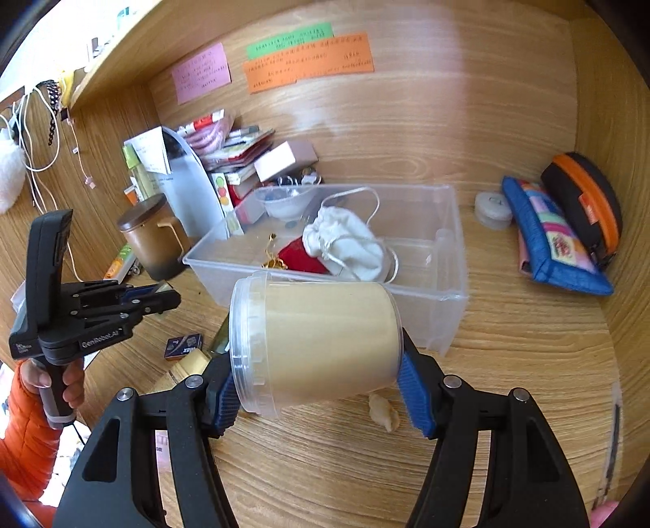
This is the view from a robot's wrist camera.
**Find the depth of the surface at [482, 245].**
27.3 centimeters

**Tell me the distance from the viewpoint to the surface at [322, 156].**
38.3 centimeters

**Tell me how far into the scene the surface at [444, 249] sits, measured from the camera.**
25.7 centimeters

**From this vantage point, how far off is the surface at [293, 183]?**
35.6 centimeters

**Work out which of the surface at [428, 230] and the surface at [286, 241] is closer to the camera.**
the surface at [428, 230]

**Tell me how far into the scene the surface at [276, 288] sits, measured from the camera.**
9.6 centimeters

